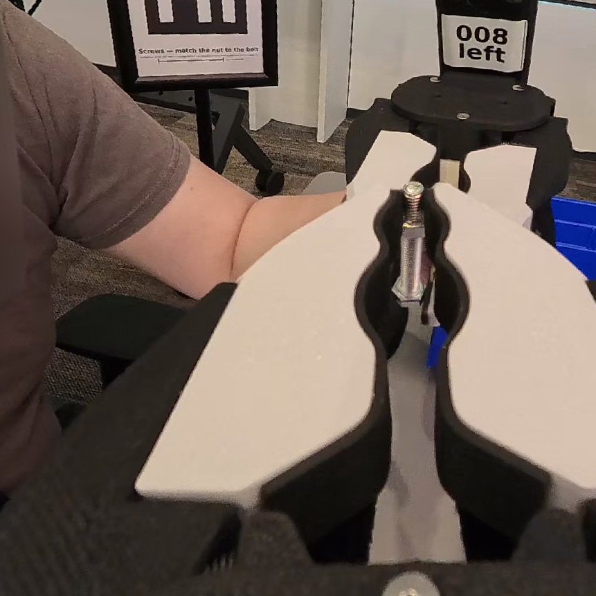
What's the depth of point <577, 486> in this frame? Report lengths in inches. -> 2.4 in
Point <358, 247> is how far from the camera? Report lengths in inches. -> 4.1 in
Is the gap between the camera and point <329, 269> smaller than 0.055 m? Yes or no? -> No
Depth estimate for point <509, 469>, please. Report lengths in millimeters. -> 66 mm
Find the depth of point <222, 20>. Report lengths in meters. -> 0.896 m
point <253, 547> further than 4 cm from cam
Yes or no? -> Yes
